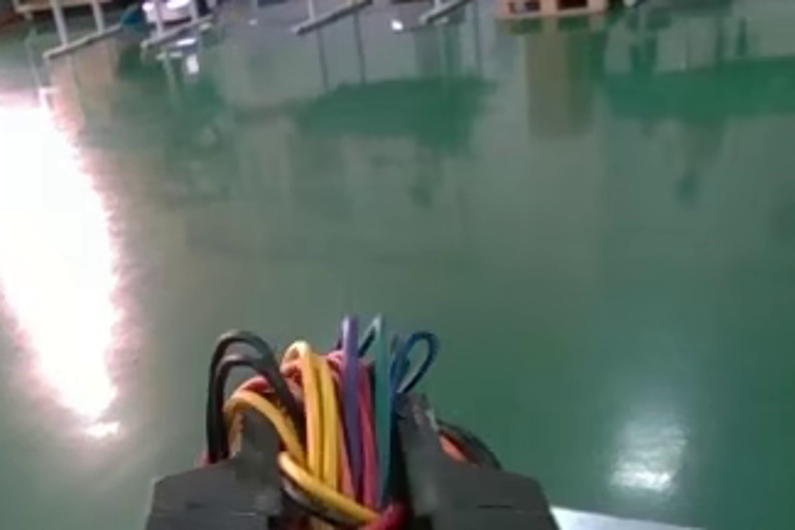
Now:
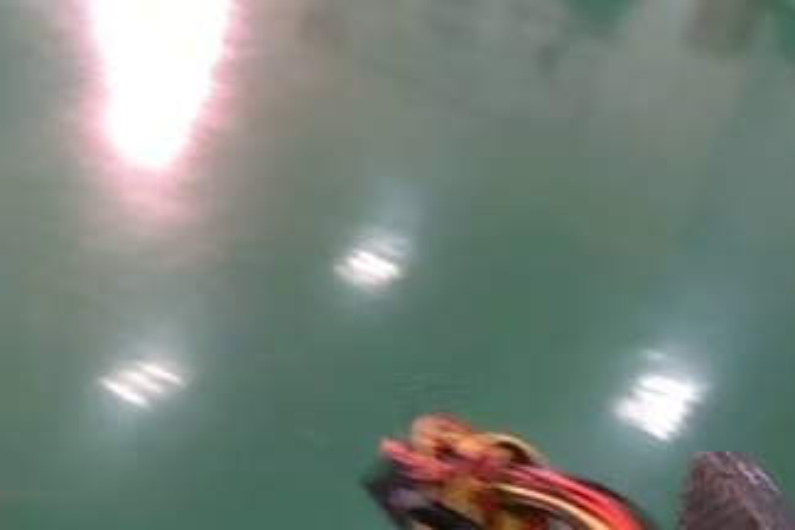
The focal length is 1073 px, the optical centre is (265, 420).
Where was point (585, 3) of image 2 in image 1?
[432, 135]
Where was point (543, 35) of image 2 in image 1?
[406, 174]
